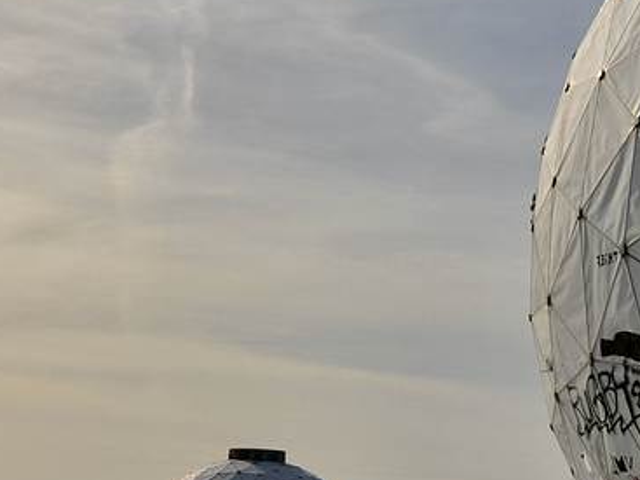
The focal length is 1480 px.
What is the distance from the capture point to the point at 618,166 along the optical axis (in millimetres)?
22060

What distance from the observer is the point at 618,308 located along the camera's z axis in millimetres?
21662

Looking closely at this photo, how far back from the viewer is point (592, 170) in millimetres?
22838

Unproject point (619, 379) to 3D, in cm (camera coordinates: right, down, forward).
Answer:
(450, 210, 2194)

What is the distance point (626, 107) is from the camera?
22250 mm

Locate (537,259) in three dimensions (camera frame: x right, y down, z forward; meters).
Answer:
(3.76, 0.32, 25.47)

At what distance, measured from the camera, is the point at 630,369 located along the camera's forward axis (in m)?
21.6

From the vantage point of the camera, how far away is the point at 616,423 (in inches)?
875

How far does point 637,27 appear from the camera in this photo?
2311cm

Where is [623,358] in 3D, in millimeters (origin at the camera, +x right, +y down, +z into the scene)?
(4516, 1769, 21747)

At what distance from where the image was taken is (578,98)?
80.4ft

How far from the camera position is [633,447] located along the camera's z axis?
21.9 meters
